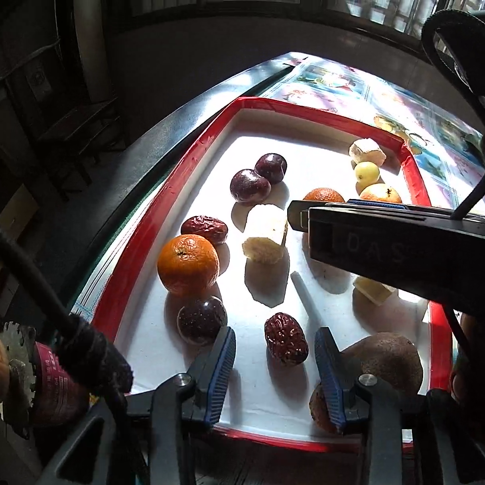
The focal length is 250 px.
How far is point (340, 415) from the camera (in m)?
0.07
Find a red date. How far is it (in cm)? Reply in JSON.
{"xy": [286, 338], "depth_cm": 12.0}
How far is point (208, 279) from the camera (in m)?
0.13
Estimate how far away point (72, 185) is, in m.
1.02
